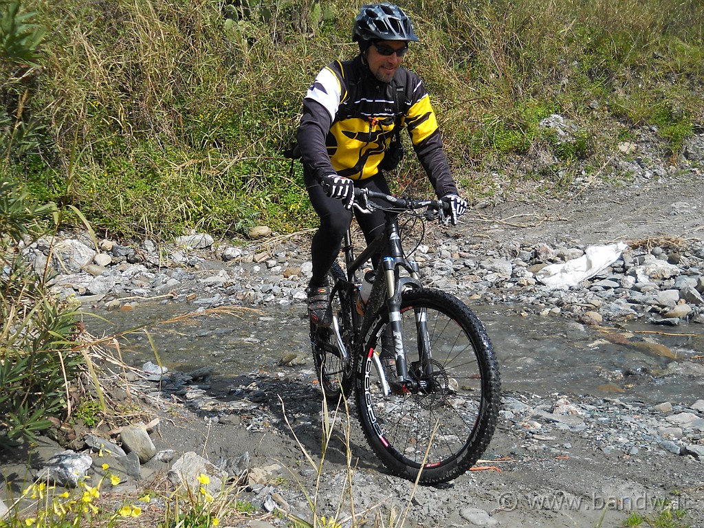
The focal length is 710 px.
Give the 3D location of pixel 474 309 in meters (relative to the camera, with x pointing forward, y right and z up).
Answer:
(6.47, 1.12, -0.41)

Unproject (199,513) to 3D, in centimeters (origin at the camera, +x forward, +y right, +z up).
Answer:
(261, -57, -92)

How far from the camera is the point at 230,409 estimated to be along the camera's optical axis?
14.2 feet

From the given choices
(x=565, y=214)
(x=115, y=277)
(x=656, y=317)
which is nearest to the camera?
(x=656, y=317)

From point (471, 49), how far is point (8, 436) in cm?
981

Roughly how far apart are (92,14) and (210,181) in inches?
130

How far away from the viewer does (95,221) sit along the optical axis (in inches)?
329

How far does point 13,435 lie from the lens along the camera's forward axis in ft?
10.5

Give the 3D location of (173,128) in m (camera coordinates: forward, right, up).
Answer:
(9.49, -2.40, 1.81)

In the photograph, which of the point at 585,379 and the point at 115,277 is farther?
the point at 115,277

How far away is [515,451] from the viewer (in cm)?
371

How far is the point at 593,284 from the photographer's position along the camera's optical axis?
677 cm

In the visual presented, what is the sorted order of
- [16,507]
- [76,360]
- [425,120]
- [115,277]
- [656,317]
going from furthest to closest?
[115,277]
[656,317]
[425,120]
[76,360]
[16,507]

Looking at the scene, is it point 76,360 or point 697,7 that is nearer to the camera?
point 76,360

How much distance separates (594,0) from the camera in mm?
12156

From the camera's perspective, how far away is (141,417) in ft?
12.8

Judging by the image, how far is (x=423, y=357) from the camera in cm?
355

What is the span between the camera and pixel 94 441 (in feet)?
11.5

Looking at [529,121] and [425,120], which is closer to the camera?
[425,120]

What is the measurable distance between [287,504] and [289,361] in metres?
2.42

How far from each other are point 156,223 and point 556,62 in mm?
6917

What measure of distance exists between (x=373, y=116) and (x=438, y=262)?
3.90 m

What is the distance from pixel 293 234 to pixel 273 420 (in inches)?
177
